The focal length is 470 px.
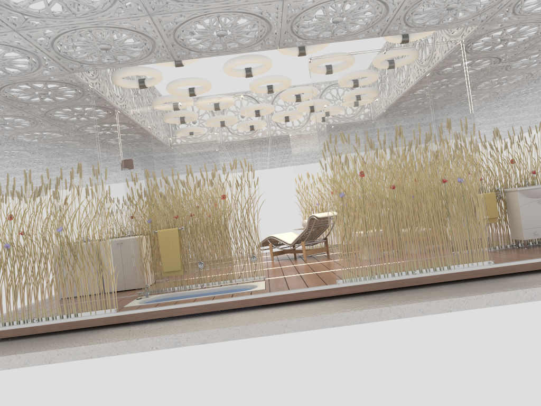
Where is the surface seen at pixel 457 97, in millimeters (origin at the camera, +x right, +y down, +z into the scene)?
(2147, -1208, 5372)

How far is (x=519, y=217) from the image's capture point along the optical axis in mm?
6313

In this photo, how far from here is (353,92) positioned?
17.6ft

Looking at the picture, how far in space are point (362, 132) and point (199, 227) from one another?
103 inches

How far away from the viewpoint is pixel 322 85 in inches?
211

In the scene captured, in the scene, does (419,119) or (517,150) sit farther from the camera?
(517,150)

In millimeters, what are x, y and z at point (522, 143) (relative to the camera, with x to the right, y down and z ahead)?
(3565, -842, 6634)

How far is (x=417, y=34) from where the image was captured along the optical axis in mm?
6318

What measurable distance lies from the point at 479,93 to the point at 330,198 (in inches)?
120

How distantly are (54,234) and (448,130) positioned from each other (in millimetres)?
4620

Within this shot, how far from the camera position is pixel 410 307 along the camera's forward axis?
15.1 ft

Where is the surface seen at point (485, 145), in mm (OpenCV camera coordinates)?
(3044, -811, 6625)

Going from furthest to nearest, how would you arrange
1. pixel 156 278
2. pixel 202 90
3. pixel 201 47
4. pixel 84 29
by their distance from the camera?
pixel 202 90 > pixel 156 278 > pixel 201 47 > pixel 84 29

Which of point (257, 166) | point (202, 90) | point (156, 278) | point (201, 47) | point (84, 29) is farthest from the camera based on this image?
point (257, 166)

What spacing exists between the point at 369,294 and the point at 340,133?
1.87 metres

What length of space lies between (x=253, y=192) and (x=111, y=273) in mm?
2230

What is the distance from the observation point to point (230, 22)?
461 cm

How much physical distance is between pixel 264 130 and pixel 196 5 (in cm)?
754

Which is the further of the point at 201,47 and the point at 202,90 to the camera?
the point at 202,90

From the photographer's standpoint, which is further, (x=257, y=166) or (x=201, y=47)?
(x=257, y=166)

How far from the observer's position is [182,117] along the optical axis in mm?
6568

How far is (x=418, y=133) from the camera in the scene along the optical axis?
5.35 metres

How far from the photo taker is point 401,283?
531 centimetres
